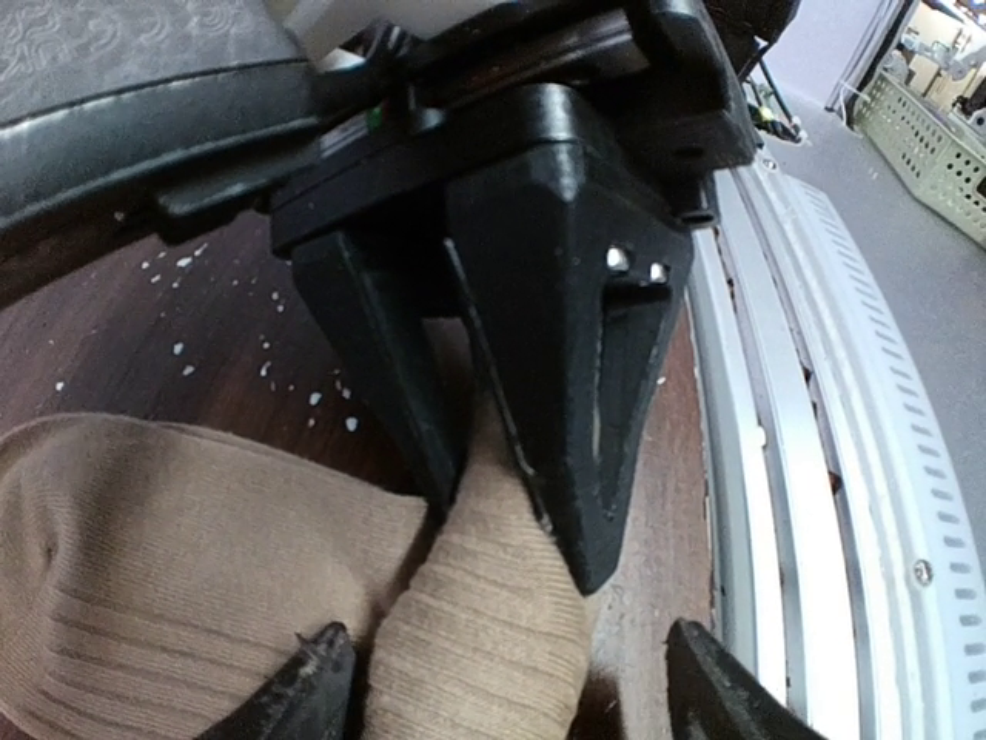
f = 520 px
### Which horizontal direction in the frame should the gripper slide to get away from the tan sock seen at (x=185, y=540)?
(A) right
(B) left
(A) right

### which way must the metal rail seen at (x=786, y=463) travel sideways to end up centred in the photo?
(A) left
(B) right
(A) left

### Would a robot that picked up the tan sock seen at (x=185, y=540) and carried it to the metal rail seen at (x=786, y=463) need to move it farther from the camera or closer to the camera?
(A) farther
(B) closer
(A) farther

